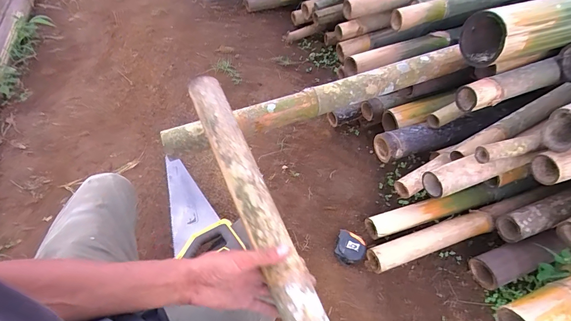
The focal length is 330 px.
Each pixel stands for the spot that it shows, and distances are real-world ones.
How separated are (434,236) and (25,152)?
126.6 cm

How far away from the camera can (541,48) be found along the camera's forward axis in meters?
0.62

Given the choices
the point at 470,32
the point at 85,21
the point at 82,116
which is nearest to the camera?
the point at 470,32

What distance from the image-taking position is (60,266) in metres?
0.40

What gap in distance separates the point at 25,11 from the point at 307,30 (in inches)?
49.95

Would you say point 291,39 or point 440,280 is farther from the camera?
point 291,39

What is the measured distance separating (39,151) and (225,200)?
692 mm

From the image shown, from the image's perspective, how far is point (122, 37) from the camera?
4.694ft

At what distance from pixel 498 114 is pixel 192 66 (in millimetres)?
1049

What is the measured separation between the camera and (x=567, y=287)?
1.934 feet

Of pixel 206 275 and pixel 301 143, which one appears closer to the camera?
pixel 206 275

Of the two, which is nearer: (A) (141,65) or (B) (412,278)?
(B) (412,278)

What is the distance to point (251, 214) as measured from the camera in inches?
18.51

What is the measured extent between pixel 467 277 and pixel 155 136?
982 mm

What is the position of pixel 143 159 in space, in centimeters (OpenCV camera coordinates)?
(-45.2, -0.4, 104.0)

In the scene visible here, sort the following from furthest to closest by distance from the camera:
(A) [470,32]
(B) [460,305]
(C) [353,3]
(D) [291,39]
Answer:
(D) [291,39] > (C) [353,3] > (B) [460,305] > (A) [470,32]

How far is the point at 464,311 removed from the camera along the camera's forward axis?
744mm

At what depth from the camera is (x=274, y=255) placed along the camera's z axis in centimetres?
42.8

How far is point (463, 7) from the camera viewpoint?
89.3 centimetres

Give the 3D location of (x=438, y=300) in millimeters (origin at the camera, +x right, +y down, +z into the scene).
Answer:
(354, 323, 755)

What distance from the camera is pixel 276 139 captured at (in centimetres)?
100.6

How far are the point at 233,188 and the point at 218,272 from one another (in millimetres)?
125

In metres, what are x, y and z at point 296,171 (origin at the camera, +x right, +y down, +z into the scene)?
(0.033, 0.033, 0.947)
